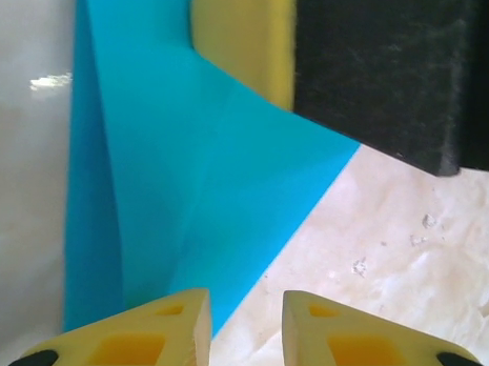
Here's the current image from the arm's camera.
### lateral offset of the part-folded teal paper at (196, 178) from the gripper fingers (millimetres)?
left: 14

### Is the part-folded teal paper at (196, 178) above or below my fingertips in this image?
above

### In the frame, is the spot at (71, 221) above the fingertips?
yes

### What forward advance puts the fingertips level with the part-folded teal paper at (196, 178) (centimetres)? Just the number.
3.2

